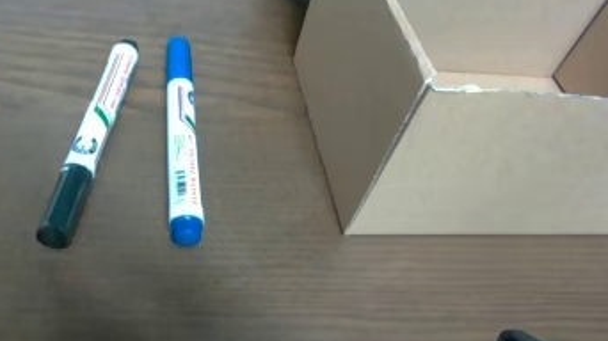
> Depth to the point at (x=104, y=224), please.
It's about 0.256m away.
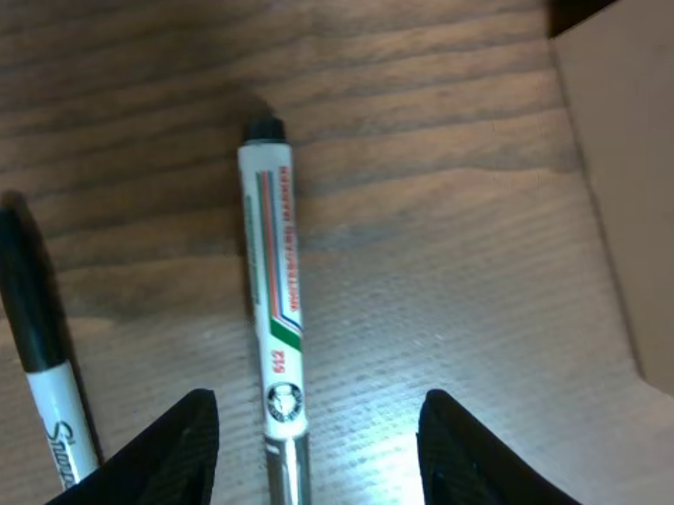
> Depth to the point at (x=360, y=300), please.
It's about 0.161m away.
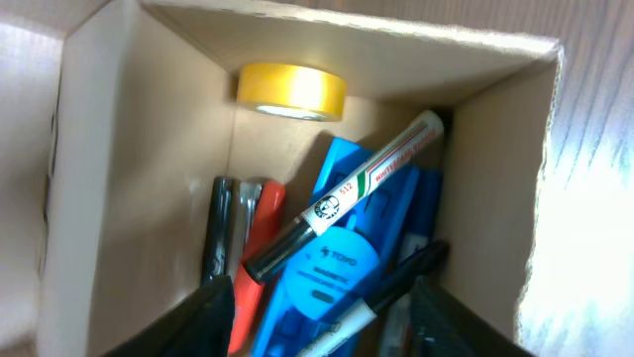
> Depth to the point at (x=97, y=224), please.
It's about 0.113m away.
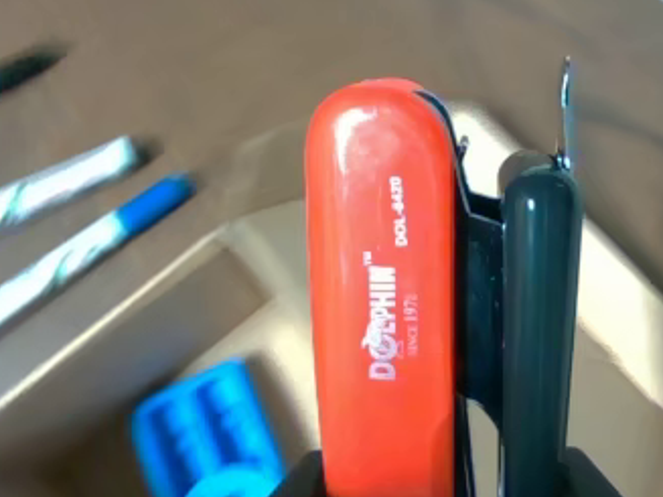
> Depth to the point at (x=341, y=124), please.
It's about 0.068m away.
